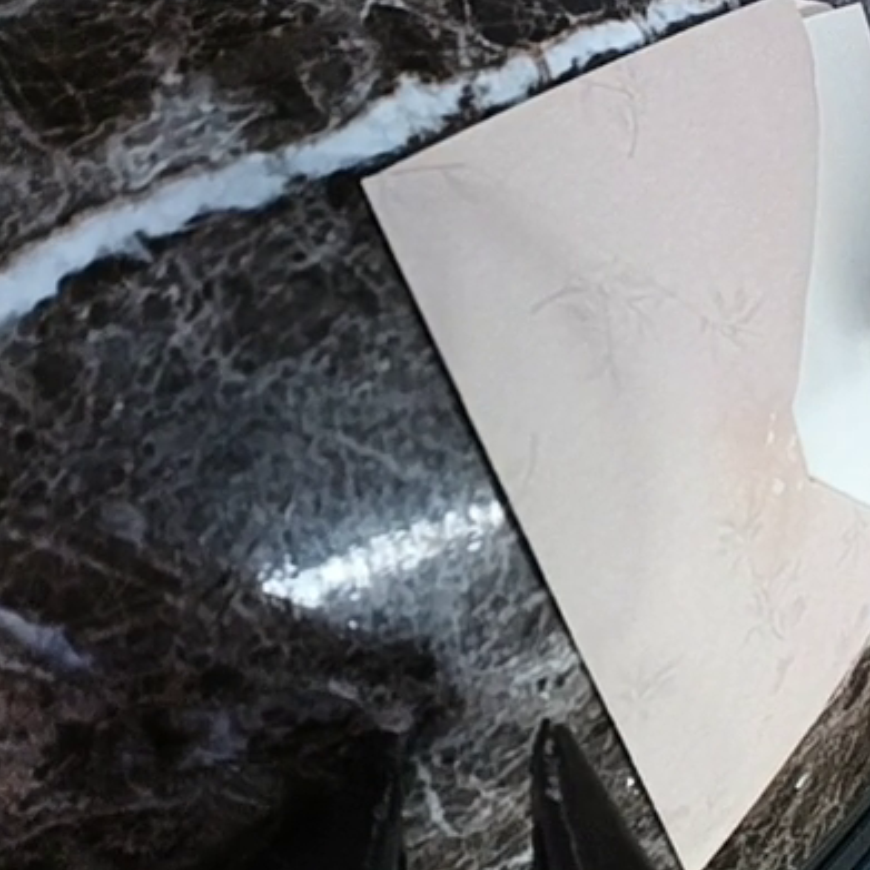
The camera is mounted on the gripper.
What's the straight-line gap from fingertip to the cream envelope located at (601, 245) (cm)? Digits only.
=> 7.5
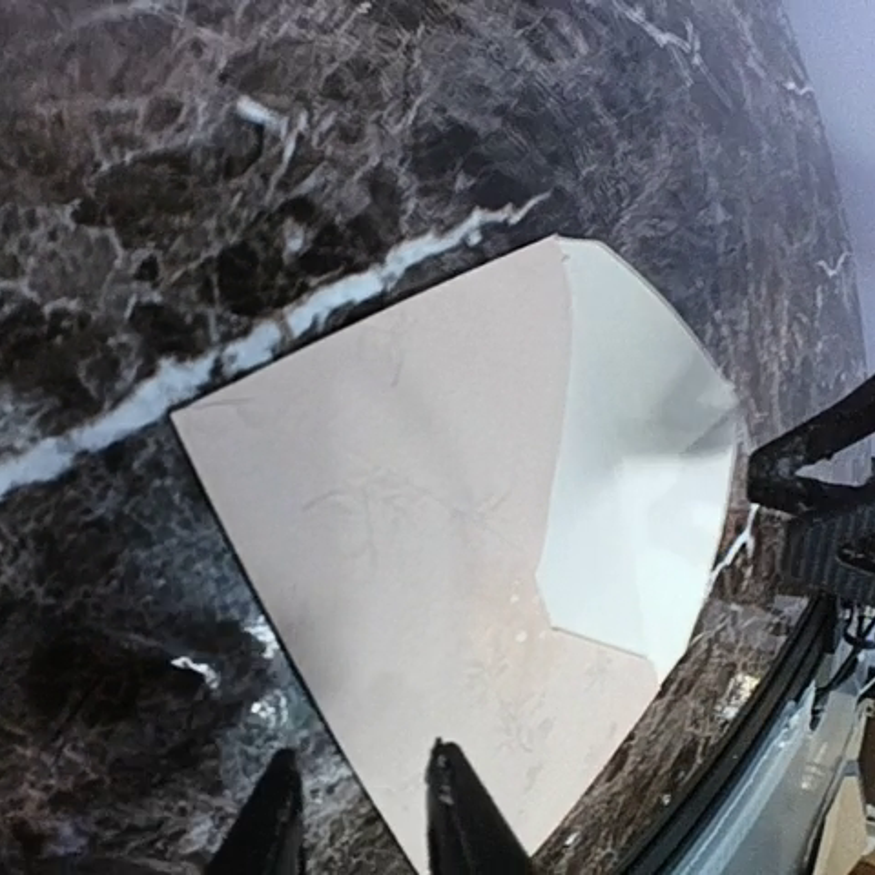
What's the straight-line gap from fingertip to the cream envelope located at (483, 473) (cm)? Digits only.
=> 7.1
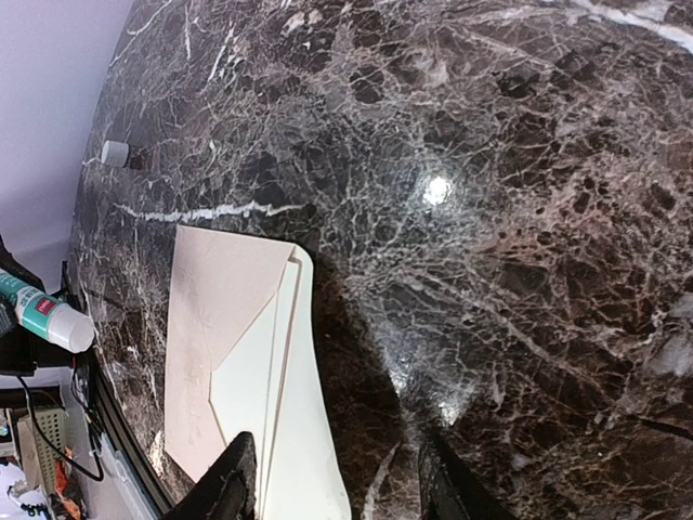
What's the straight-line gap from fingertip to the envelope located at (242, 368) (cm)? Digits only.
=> 8.4
